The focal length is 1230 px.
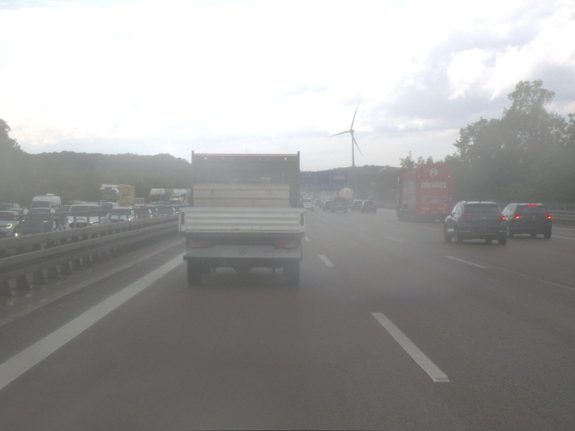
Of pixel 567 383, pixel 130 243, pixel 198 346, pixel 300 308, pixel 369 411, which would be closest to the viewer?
pixel 369 411

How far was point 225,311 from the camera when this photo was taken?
16768mm

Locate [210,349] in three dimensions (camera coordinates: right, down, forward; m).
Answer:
(-0.77, 1.35, 12.44)

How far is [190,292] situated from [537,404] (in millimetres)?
10400

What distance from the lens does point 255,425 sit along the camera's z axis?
8269 mm

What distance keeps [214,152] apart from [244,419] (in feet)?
43.1

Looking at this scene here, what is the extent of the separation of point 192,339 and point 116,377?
9.74ft

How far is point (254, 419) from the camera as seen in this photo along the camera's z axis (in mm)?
8503

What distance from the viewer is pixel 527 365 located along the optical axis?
11.7 metres

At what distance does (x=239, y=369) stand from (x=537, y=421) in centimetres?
338

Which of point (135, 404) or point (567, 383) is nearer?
point (135, 404)

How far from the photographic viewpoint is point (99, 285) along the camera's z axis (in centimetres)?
2055

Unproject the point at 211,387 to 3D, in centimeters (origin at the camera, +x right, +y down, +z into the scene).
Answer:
(-62, 139, 1001)

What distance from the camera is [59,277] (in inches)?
845

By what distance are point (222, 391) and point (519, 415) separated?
7.58 feet

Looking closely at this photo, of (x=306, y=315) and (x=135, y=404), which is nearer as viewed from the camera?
(x=135, y=404)

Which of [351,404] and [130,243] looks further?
[130,243]

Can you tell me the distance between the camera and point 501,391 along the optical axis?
32.2 feet

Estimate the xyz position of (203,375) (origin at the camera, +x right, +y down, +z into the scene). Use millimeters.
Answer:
(-725, 1364, 10577)

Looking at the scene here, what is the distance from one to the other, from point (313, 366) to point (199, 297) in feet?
25.1

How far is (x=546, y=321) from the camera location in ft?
51.5

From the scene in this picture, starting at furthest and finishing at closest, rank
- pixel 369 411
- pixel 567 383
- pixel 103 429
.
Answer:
1. pixel 567 383
2. pixel 369 411
3. pixel 103 429

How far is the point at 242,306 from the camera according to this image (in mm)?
17636
